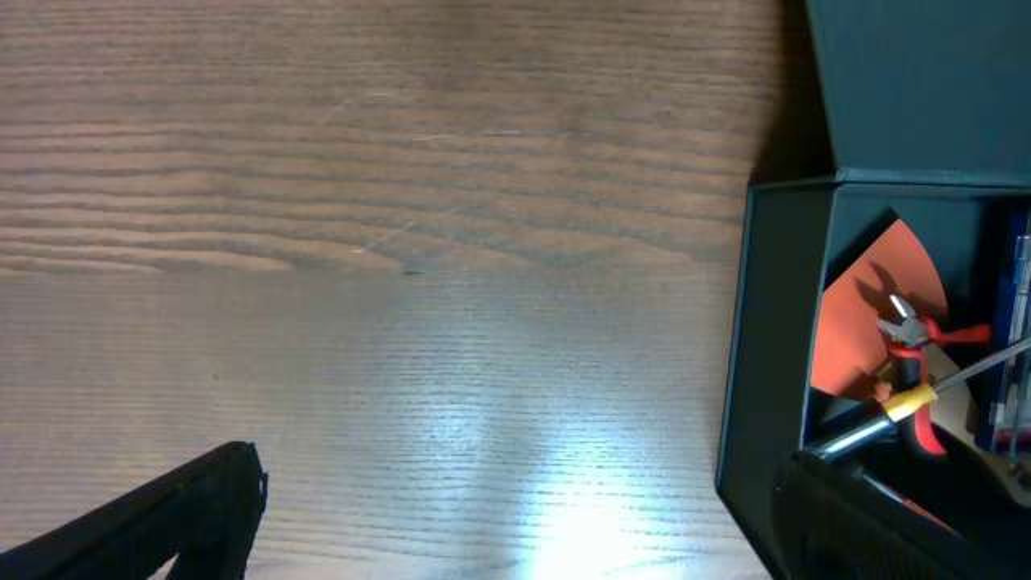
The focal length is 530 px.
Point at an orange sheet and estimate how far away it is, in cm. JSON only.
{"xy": [893, 268], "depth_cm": 27.4}
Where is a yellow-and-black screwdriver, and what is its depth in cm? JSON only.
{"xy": [875, 426], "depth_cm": 26.3}
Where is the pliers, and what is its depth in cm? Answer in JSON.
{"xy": [919, 331], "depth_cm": 25.7}
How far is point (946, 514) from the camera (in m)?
0.29
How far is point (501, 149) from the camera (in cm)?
28.0
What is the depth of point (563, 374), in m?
0.30
